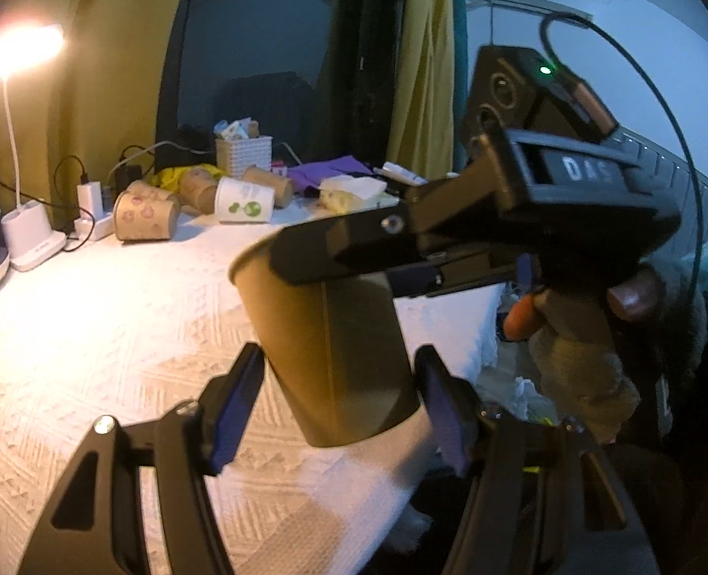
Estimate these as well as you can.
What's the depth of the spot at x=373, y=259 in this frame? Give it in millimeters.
84
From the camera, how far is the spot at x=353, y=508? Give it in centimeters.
12.4
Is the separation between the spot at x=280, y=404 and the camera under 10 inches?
yes
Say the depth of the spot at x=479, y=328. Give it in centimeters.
27.7
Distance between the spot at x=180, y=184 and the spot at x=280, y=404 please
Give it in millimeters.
469
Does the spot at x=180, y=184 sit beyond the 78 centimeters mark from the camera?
no
